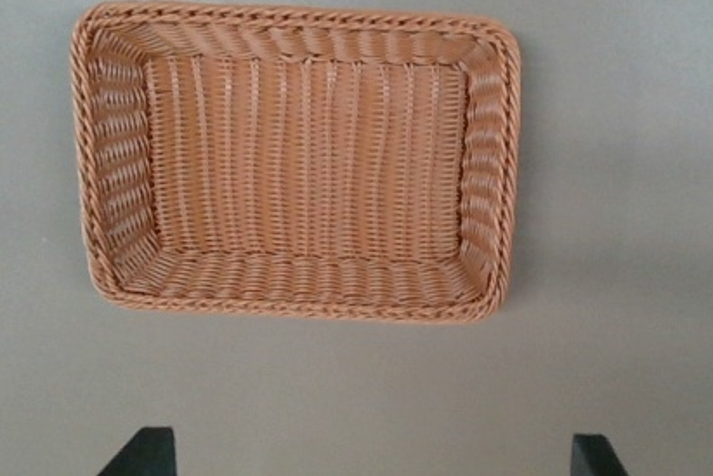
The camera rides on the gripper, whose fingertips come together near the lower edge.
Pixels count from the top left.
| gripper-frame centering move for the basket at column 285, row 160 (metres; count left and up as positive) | [+0.105, +0.073] |
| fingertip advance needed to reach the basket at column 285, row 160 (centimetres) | 43.1 |
